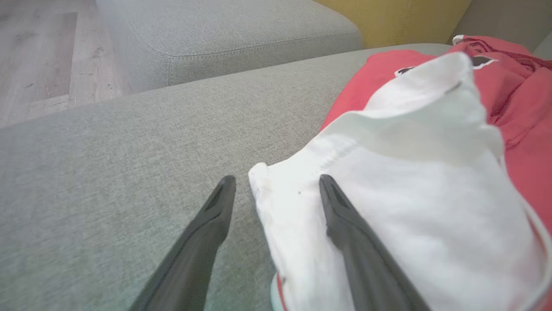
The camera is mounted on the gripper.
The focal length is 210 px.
Give the depth of pixel column 120, row 226 relative to the camera. [millimeters] Say it as you would aloud.
Ninety-nine millimetres
Which is the closer of the two, pixel column 132, row 12 or pixel column 61, row 259?
Pixel column 61, row 259
Can you tell how far pixel column 323, row 183 is from the camera? [millimeters] Say it as you would aloud.
One hundred millimetres
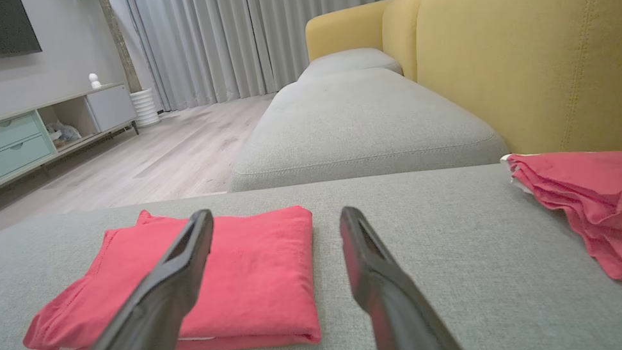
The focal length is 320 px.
Give the depth of the garment at column 240, row 276 relative to the camera. [millimeters] Say it as you would aloud.
Two hundred eighteen millimetres
Which is the closer of the two, pixel column 548, row 98 or pixel column 265, row 290?
Pixel column 265, row 290
Can you tell how far pixel column 44, row 91 is from the camera? [millimeters] Say it as you would aloud.
Two thousand two hundred fifty-three millimetres
